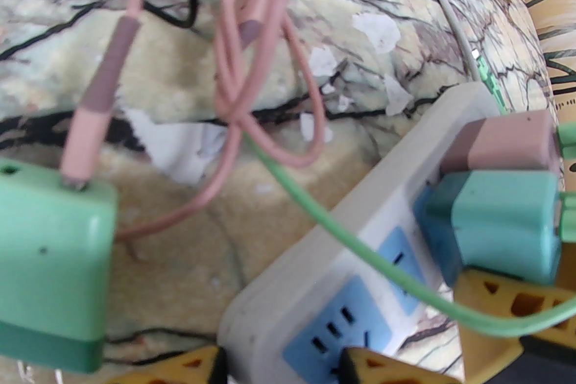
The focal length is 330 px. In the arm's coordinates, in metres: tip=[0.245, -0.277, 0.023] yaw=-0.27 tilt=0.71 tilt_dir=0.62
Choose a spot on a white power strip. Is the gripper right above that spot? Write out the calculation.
White power strip: at (254, 331)
Spot straight below the gripper: (268, 350)
Error right in the picture ≈ -0.007 m
Error up in the picture ≈ 0.010 m
Picture right, in the arm's axes = (cos(yaw), sin(yaw)) = (cos(-0.27), sin(-0.27)) = (0.964, -0.267)
Picture up, in the arm's axes = (-sin(yaw), cos(yaw)) = (0.267, 0.964)
Move = error right × picture right + error up × picture up = -0.007 × (0.964, -0.267) + 0.010 × (0.267, 0.964) = (-0.004, 0.012) m
New position = tip + move = (0.245, -0.277) + (-0.004, 0.012) = (0.241, -0.265) m
Distance to move = √((-0.004)² + 0.012²) = 0.013 m
Lined up (within 0.02 m)? 0.013 < 0.02, so yes
